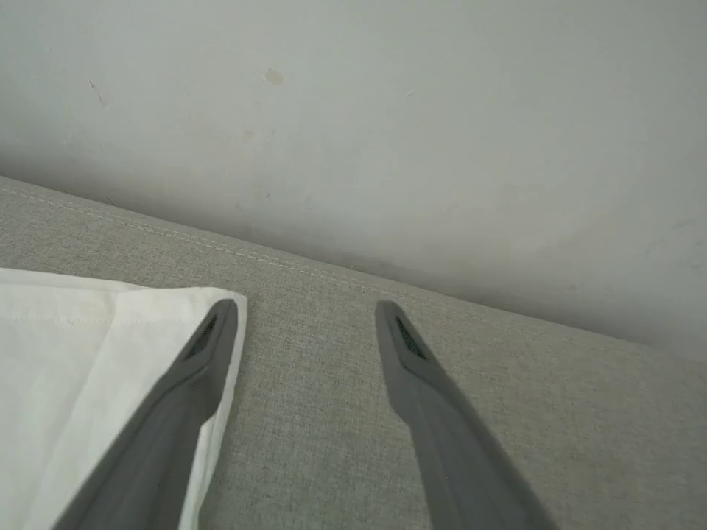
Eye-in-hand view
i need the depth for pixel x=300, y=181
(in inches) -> It's roughly 9.9 inches from the lens.
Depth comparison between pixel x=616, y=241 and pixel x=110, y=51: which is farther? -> Pixel x=616, y=241 is further.
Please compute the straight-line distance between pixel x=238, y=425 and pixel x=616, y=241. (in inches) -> ~10.1 inches
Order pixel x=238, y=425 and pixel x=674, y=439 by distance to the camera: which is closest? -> Pixel x=238, y=425.
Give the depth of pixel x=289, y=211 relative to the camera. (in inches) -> 11.2 inches from the camera.
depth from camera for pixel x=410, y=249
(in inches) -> About 11.9 inches.
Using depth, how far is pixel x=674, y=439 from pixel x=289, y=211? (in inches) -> roughly 11.0 inches
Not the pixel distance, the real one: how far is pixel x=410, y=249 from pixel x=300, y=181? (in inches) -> It comes to 4.2 inches.
